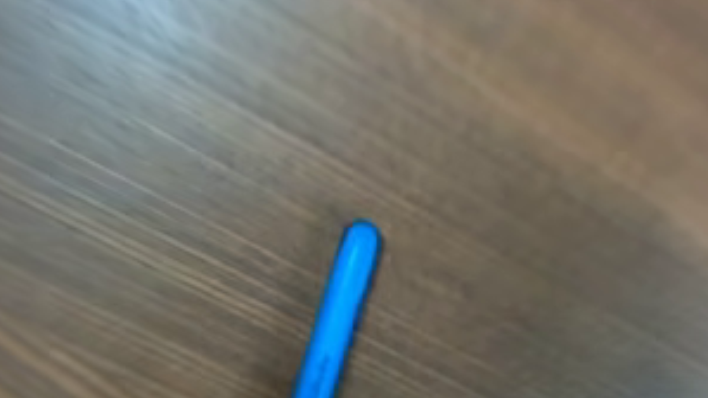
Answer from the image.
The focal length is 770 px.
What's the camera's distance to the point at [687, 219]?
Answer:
23.0 centimeters
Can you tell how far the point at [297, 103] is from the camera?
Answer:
22.6 centimeters
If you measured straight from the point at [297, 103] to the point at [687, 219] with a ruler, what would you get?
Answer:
12.1 centimeters
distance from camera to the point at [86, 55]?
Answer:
22.5 centimeters
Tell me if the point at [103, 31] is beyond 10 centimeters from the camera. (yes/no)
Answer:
Yes
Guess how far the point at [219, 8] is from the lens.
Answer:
22.4 centimeters
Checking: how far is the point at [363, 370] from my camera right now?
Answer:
23.3 centimeters
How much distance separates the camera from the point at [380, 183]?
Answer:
22.9 centimeters
